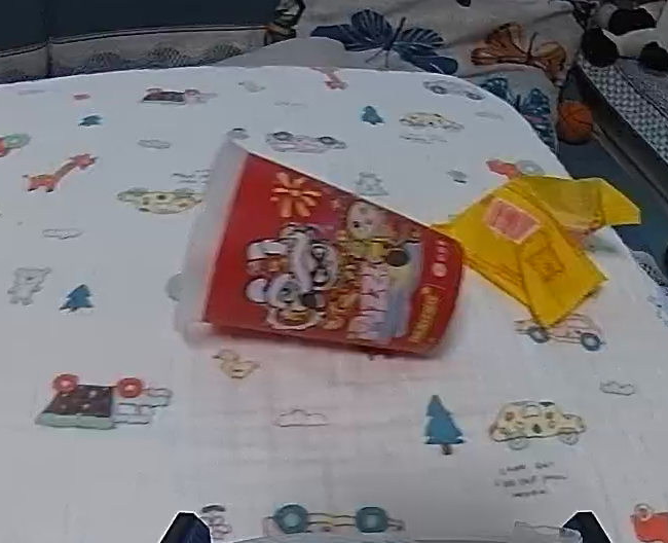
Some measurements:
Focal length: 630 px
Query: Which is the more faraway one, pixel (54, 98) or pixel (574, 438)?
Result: pixel (54, 98)
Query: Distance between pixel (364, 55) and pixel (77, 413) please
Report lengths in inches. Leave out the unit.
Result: 37.8
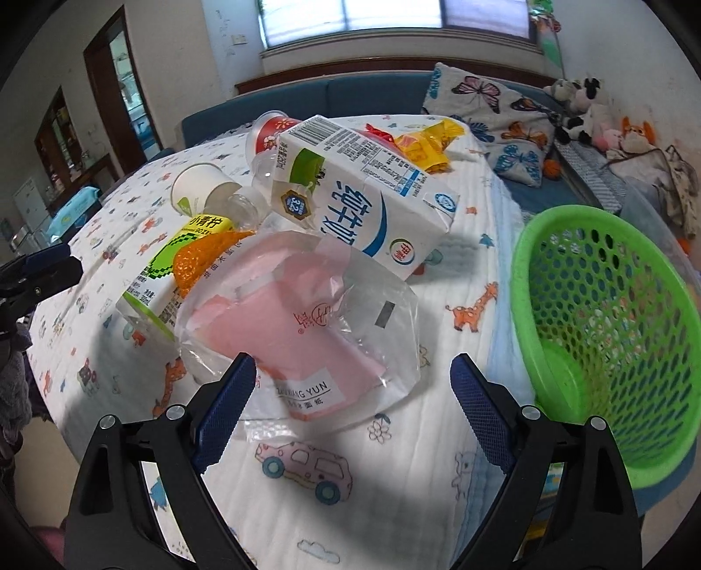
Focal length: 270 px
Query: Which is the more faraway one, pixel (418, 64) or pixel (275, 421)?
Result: pixel (418, 64)
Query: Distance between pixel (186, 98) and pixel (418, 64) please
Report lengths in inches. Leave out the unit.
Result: 59.5
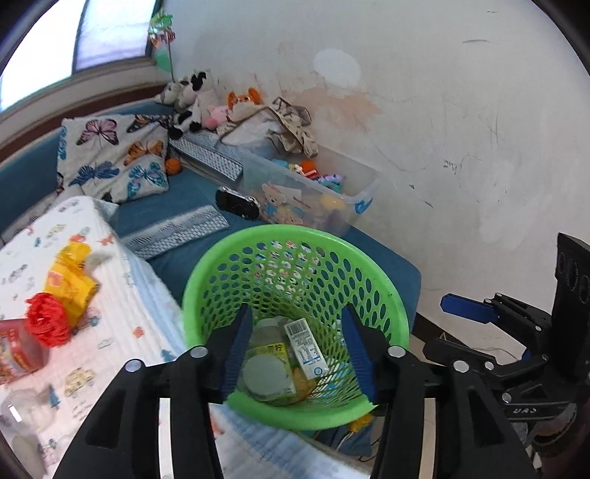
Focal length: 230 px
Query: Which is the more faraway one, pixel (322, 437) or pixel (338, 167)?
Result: pixel (338, 167)
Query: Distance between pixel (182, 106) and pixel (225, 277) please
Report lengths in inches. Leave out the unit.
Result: 43.8
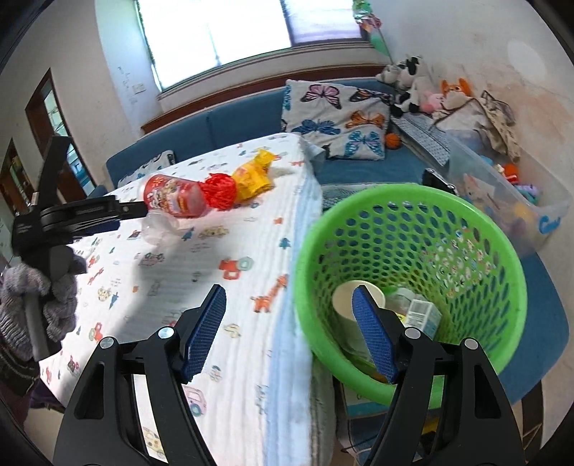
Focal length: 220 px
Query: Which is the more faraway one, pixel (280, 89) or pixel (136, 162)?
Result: pixel (136, 162)
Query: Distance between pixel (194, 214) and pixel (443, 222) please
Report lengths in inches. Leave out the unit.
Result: 15.1
